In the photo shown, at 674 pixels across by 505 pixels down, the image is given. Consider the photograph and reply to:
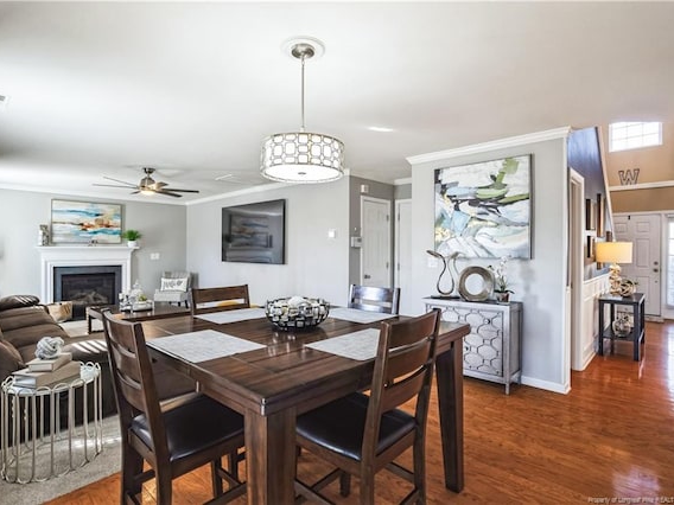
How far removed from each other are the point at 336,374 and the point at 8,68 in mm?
2577

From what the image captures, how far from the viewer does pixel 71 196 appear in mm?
6664

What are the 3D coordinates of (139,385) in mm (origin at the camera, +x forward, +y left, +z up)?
(1326, 690, -466)

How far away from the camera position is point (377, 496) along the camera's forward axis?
74.5 inches

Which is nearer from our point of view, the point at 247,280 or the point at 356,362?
the point at 356,362

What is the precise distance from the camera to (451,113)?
2874 mm

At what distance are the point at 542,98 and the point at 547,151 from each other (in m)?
0.85

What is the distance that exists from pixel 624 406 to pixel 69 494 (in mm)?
3741

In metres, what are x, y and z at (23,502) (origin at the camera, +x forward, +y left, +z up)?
(1.83, 1.51, -1.20)

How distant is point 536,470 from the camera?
212 cm

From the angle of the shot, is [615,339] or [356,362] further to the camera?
[615,339]

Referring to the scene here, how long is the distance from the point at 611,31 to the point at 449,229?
2.24 m

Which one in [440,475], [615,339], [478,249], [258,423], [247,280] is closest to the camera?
[258,423]

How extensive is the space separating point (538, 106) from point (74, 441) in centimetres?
382

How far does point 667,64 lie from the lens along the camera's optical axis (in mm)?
2125

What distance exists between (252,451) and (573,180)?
150 inches

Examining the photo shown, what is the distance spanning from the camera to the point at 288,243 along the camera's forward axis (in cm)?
572

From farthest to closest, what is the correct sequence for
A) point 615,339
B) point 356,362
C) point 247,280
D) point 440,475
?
point 247,280
point 615,339
point 440,475
point 356,362

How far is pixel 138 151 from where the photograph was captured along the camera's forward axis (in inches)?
161

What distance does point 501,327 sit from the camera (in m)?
3.26

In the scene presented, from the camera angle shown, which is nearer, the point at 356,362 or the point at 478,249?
the point at 356,362

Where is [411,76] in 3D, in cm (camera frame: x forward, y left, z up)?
(228, -44, 106)

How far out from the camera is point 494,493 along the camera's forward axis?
1.92 metres
